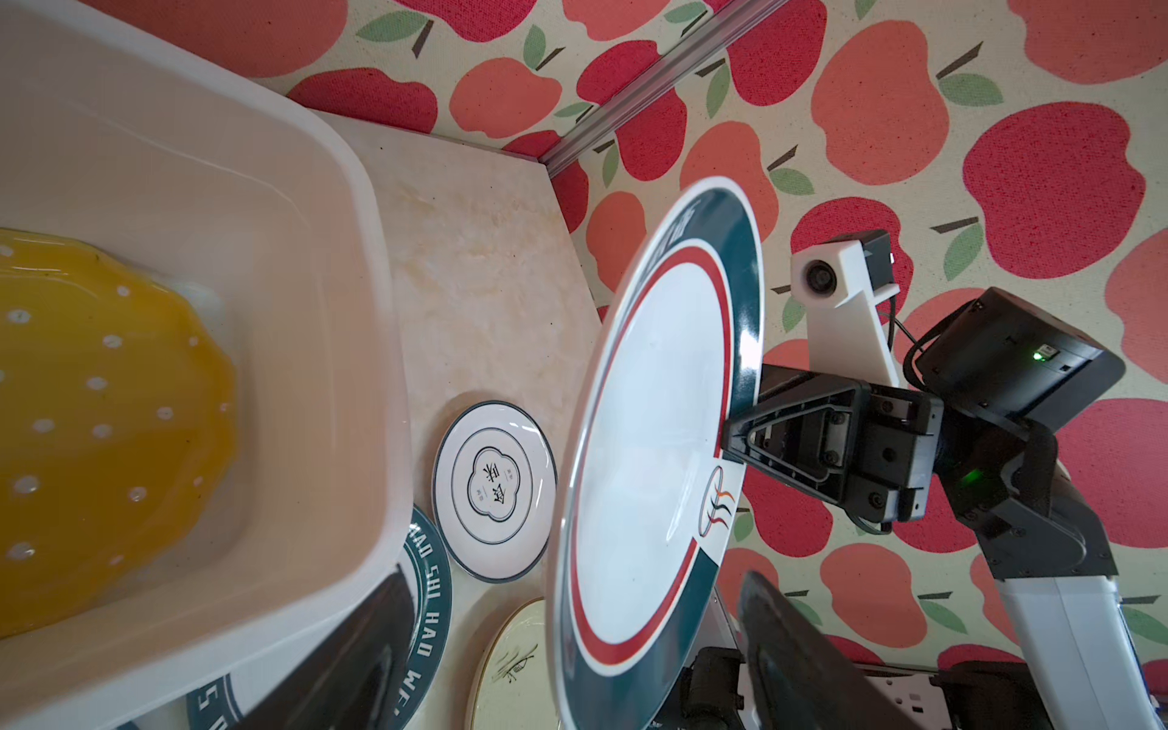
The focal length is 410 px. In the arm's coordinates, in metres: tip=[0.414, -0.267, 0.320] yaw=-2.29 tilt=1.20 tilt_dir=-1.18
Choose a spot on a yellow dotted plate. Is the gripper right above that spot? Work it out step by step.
Yellow dotted plate: pixel (115, 371)
Going straight down, the gripper lands at: (568, 593)
Gap right in the image ≈ -0.097 m
Gap up in the image ≈ 0.112 m
Image right, in the arm's axes = (cos(yaw), sin(yaw)) = (cos(-2.29), sin(-2.29)) = (-0.659, -0.752)
Image up, in the arm's axes = (-sin(yaw), cos(yaw)) = (0.752, -0.659)
Move = gap right * image right + gap up * image up = -0.097 * (-0.659, -0.752) + 0.112 * (0.752, -0.659) = (0.148, -0.001) m
Target = tip + move = (0.414, -0.267) + (0.148, -0.001) = (0.562, -0.268) m
Length of the move = sqrt(0.148^2 + (-0.001)^2) = 0.148 m
Lined up (within 0.02 m)? 0.148 >= 0.02, so no
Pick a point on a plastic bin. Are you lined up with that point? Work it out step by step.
Plastic bin: pixel (160, 160)
Going straight down, the gripper lands at: (568, 593)
Gap right in the image ≈ -0.117 m
Gap up in the image ≈ 0.186 m
Image right, in the arm's axes = (cos(yaw), sin(yaw)) = (cos(-2.29), sin(-2.29)) = (-0.659, -0.752)
Image up, in the arm's axes = (-sin(yaw), cos(yaw)) = (0.752, -0.659)
Move = gap right * image right + gap up * image up = -0.117 * (-0.659, -0.752) + 0.186 * (0.752, -0.659) = (0.217, -0.035) m
Target = tip + move = (0.414, -0.267) + (0.217, -0.035) = (0.631, -0.302) m
Length of the move = sqrt(0.217^2 + (-0.035)^2) = 0.220 m
Lined up (within 0.02 m)? 0.220 >= 0.02, so no
